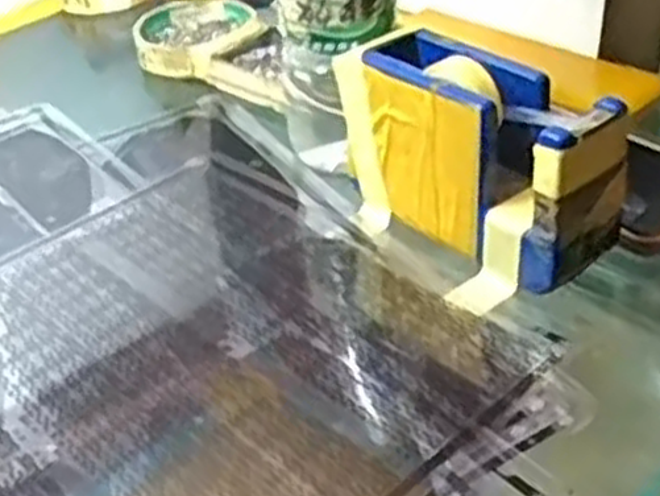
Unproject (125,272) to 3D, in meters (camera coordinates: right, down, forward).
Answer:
(-0.098, 0.012, 0.458)

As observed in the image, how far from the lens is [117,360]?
1.320 ft

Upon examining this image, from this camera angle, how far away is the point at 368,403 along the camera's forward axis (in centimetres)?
36.9

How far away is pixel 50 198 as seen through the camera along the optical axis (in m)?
0.52

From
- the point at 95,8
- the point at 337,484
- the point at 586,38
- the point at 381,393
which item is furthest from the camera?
the point at 95,8

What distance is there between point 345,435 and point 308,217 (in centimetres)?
15.8

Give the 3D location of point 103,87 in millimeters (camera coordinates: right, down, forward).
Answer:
(-193, -137, 813)

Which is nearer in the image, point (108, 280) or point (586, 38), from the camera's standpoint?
point (108, 280)

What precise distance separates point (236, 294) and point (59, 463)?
113mm

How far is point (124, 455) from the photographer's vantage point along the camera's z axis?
0.36 metres

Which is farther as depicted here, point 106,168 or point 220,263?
point 106,168

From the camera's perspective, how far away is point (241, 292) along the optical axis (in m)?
0.44

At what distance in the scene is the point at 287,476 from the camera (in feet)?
1.13

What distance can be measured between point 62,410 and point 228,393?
0.07 meters

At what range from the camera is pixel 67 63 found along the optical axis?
31.39 inches

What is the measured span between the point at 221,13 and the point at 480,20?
0.615ft

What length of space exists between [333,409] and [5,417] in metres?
0.13

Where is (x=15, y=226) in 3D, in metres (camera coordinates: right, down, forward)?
(-0.165, -0.011, 0.501)

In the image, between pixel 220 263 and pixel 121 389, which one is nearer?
pixel 121 389

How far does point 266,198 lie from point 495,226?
13.6cm

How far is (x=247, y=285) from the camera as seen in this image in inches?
17.31

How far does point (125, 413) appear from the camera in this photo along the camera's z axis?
377mm

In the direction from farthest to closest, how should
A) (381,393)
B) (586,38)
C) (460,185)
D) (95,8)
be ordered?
1. (95,8)
2. (586,38)
3. (460,185)
4. (381,393)
